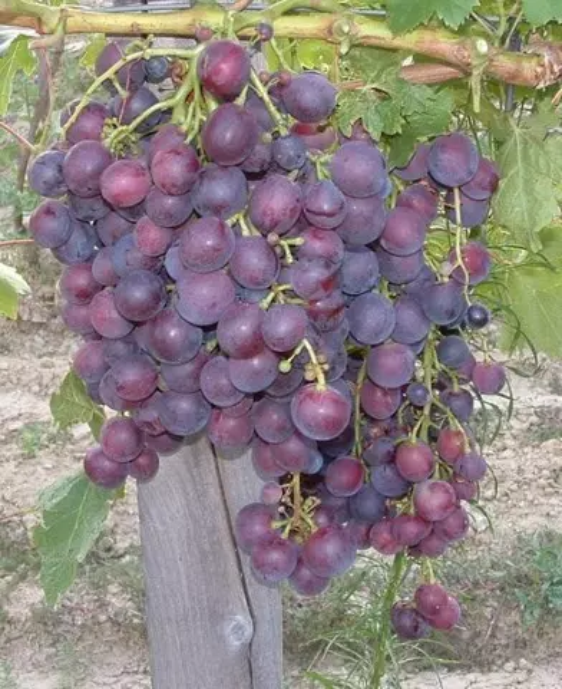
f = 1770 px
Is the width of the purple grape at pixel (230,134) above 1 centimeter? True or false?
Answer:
true
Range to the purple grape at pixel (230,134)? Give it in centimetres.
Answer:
66.6 centimeters
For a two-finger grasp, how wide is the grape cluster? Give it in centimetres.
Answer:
20.6 centimeters
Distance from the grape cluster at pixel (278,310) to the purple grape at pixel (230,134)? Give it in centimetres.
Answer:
7.0 centimeters
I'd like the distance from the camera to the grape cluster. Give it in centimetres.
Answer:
68.2 centimeters
